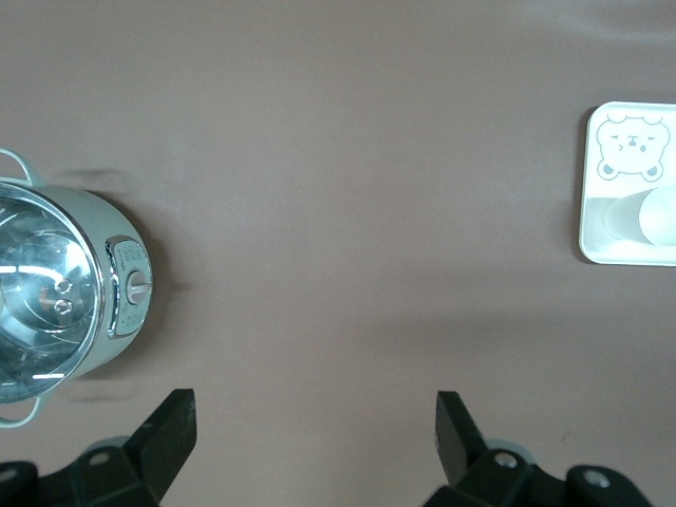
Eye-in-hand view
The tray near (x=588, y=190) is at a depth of 0.567 m.
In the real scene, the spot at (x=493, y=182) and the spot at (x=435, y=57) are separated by 0.188 m, point to point.
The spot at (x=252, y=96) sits 0.557 m from the camera.
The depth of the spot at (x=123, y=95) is 0.554 m.
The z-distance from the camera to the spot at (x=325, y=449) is 0.588 m.
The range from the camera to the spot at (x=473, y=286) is 0.576 m.
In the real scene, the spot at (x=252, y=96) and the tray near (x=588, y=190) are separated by 0.483 m, point to point.
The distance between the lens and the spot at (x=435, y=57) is 0.556 m.
